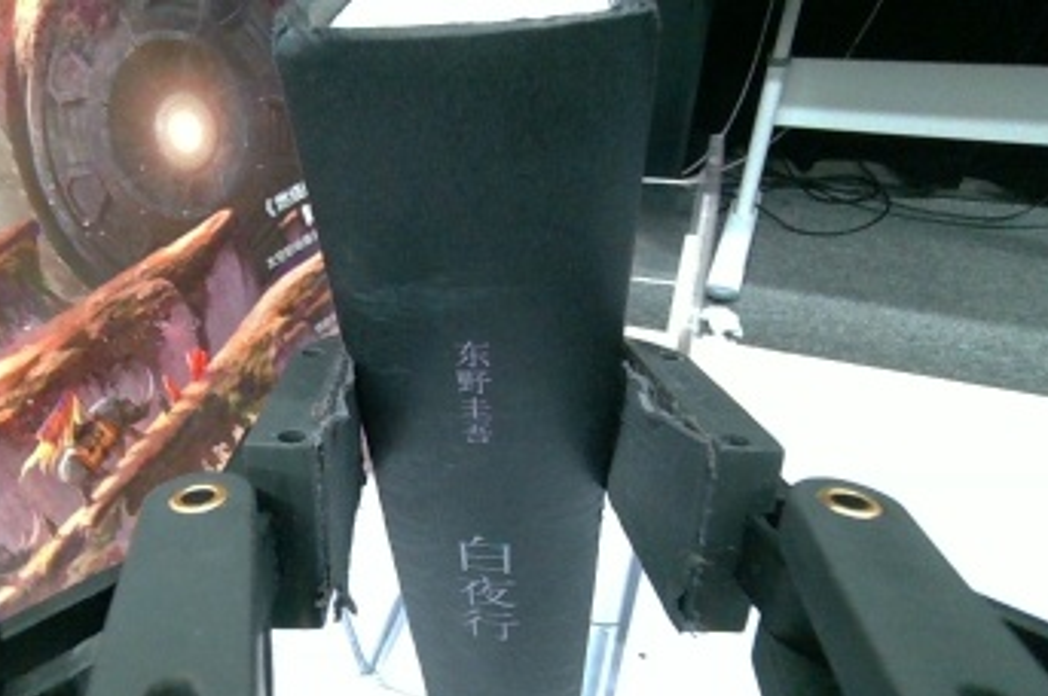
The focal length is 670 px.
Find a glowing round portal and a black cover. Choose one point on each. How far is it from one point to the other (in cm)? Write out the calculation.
Glowing round portal: pixel (184, 123), depth ≈ 19.5 cm
Black cover: pixel (469, 123), depth ≈ 6.8 cm
Offset in the image plane ≈ 8.9 cm
Depth offset = 19.5 - 6.8 = 12.7 cm
Straight-line distance = sqrt(offset in the image plane^2 + depth offset^2) = sqrt(8.9^2 + 12.7^2) = 15.5 cm
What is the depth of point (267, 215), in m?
0.227
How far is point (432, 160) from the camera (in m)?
0.071
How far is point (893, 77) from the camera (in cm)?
138.4
